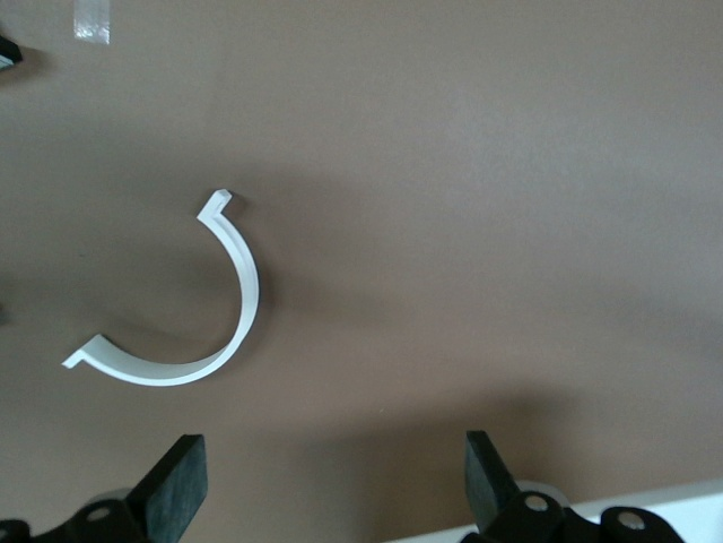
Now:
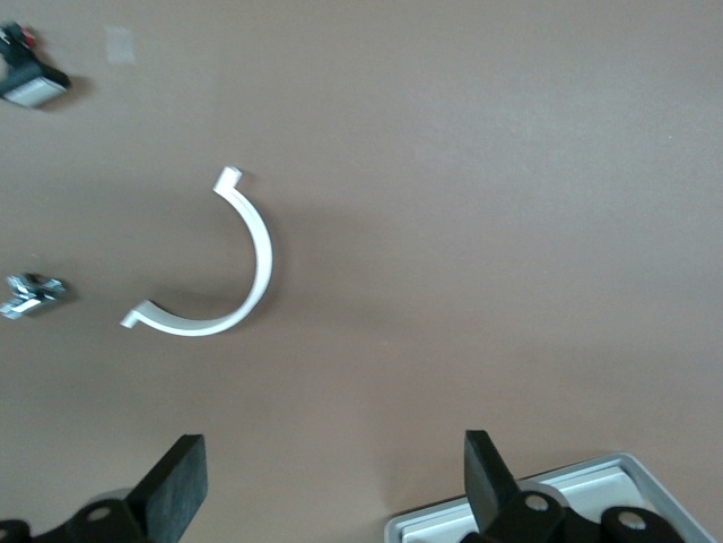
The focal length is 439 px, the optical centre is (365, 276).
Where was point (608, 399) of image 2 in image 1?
[625, 493]
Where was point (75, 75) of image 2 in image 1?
[28, 46]
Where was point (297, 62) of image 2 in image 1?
[317, 70]
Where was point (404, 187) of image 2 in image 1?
[429, 235]
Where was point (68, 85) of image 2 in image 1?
[18, 59]
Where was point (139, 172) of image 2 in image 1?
[103, 179]
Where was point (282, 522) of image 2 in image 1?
out of view
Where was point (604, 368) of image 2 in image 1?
[626, 459]
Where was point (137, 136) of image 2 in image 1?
[104, 134]
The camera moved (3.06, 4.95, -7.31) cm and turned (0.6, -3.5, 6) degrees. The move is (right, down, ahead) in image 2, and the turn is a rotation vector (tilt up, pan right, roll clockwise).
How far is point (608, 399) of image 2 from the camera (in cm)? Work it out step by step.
Match in image 1: (625, 493)
Lens distortion: small
Without the rotation = (625, 493) rotated by (-0.6, 3.5, -6) degrees = (687, 477)
Disparity in x = 687 - 608 = 79 px
Pixels from centre = 687 - 365 = 322 px
Depth = (focal length * move right - pixels from centre * move ahead) / disparity = (439 * 3.06 - 322 * (-7.31)) / 79 = (1343.34 - (-2353.82)) / 79 = 3697.16 / 79 = 46.8 cm
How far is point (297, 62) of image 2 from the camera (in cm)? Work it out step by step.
Match in image 1: (317, 70)
Lens distortion: small
Without the rotation = (317, 70) rotated by (-0.6, 3.5, -6) degrees = (323, 82)
Disparity in x = 323 - 297 = 26 px
Pixels from centre = 323 - 365 = -42 px
Depth = (focal length * move right - pixels from centre * move ahead) / disparity = (439 * 3.06 - (-42) * (-7.31)) / 26 = (1343.34 - 307.02) / 26 = 1036.32 / 26 = 39.9 cm
